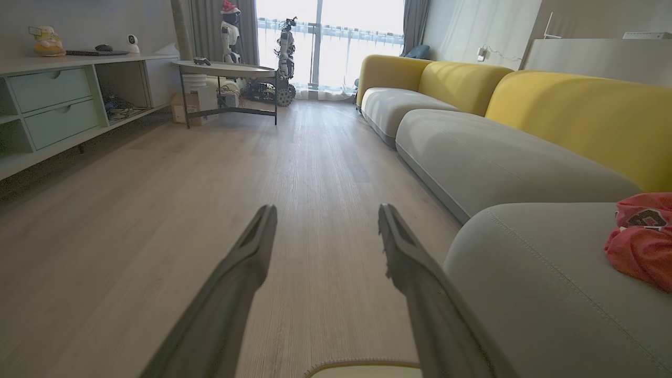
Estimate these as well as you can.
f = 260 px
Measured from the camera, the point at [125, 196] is 1108 mm away.
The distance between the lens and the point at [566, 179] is 804 mm.
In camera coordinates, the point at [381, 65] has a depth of 2887 mm.
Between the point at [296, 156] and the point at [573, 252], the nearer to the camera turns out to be the point at [573, 252].
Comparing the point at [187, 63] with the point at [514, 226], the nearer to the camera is the point at [514, 226].
